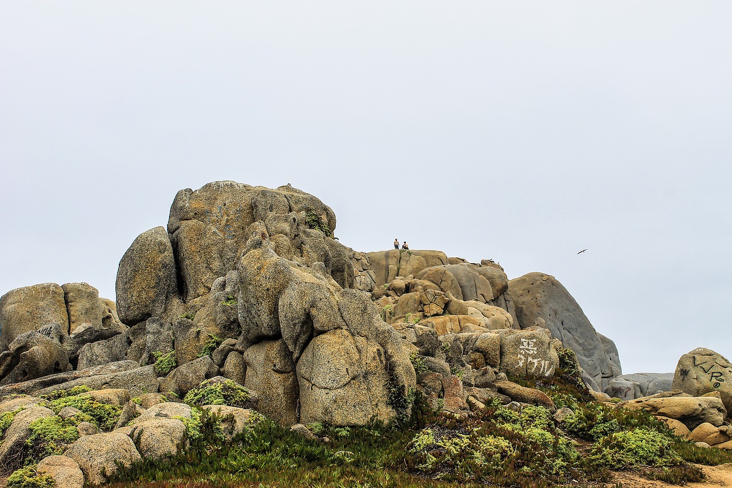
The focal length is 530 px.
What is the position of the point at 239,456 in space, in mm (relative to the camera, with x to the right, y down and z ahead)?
(-3144, 5305, 13234)

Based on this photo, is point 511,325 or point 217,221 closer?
point 217,221

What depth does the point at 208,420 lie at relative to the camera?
14570 millimetres

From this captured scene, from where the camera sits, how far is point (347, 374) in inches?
659

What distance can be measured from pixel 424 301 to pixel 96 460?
39.3m

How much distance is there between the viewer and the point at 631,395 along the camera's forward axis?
38750 mm

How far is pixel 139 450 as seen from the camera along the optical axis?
12.9 m

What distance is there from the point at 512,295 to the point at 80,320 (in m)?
44.9

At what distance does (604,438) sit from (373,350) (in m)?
7.91

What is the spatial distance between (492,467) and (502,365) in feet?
47.7

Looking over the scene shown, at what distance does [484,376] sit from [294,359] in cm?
1070

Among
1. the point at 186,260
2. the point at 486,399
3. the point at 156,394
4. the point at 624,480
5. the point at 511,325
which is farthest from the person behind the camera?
the point at 511,325

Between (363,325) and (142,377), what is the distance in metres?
8.97

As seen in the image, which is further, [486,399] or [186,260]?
[186,260]

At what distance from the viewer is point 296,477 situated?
12.1 metres

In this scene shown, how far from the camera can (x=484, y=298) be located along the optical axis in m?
60.2

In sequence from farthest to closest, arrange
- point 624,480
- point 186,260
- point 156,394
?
1. point 186,260
2. point 156,394
3. point 624,480

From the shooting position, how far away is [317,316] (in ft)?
58.6

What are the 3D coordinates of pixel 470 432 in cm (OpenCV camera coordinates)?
(322, 581, 1639)

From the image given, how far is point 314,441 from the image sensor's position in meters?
15.1

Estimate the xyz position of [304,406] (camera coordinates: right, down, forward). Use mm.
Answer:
(-1962, 5183, 16938)

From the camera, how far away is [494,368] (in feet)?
91.1

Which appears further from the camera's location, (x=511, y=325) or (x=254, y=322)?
(x=511, y=325)
